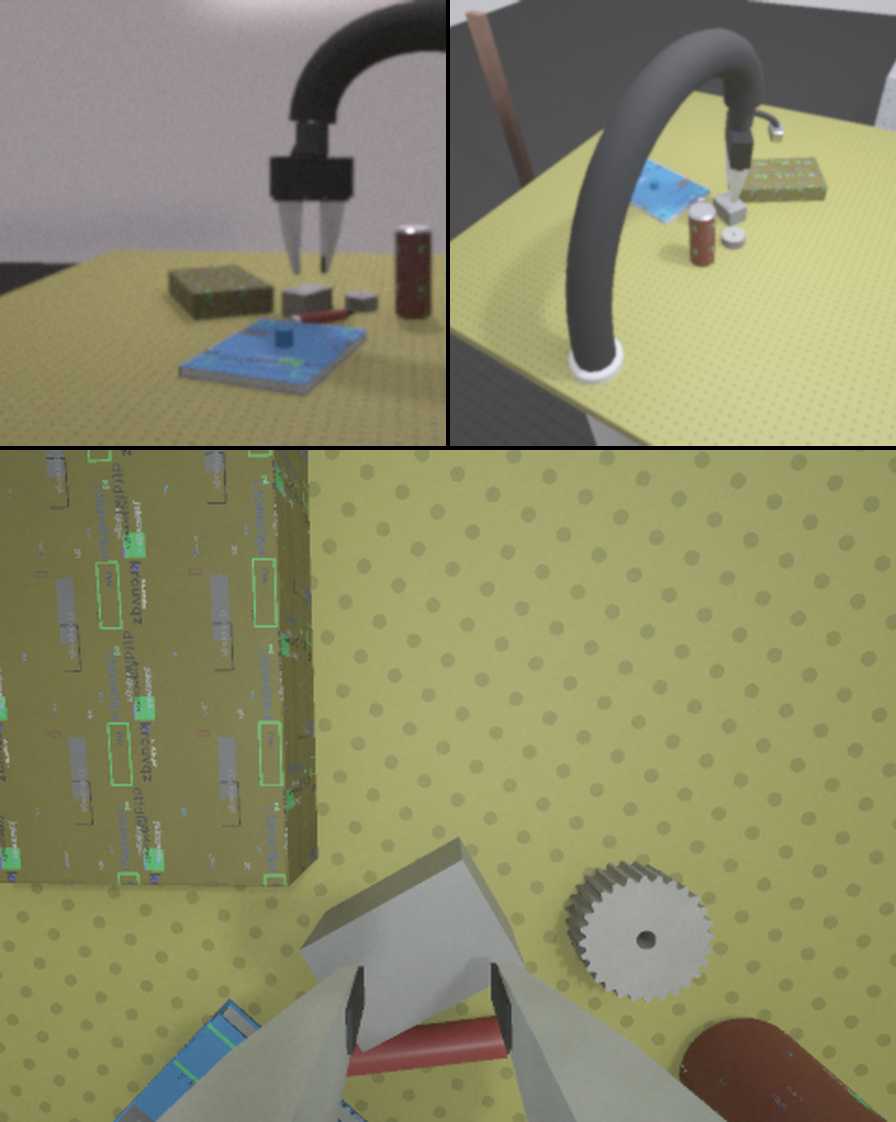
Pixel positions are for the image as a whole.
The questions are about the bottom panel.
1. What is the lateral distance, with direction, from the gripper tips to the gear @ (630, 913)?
Right by 7.9 centimeters.
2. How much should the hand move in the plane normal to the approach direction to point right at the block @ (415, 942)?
Left by 0.4 centimeters and up by 0.5 centimeters.
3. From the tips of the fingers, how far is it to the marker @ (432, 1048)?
Roughly 7.1 centimeters.
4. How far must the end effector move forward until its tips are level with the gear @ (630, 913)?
Roughly 3.5 centimeters.
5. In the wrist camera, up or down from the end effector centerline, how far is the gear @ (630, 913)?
Up by 1.1 centimeters.
